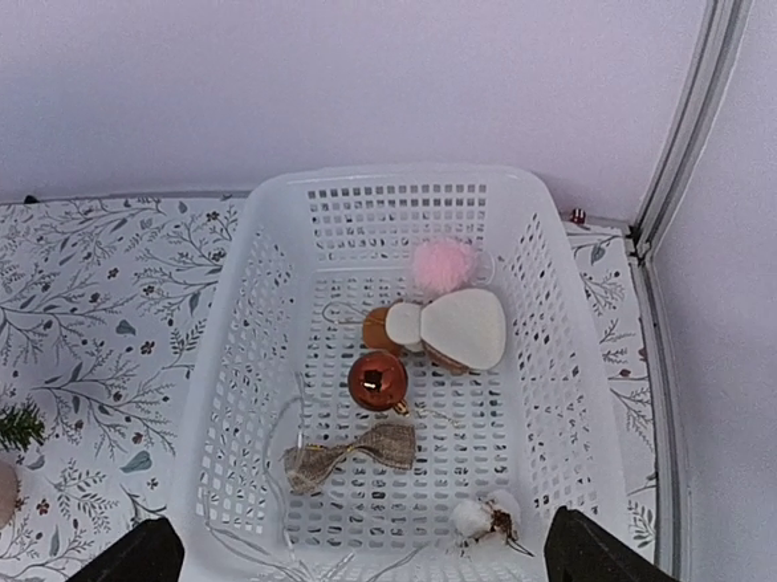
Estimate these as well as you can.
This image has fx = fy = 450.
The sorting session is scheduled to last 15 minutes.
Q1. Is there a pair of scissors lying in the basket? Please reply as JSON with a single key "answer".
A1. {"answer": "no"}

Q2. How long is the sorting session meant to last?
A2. The sorting session is meant to last 15 minutes.

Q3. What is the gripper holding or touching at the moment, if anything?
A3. The gripper doesn't appear to be holding or touching anything.

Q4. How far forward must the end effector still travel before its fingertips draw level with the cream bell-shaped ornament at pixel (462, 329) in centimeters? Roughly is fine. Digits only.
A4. 27

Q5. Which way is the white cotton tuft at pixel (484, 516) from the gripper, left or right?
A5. right

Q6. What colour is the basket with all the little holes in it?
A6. The basket is white.

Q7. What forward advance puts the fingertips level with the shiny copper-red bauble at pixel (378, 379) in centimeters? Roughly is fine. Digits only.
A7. 22

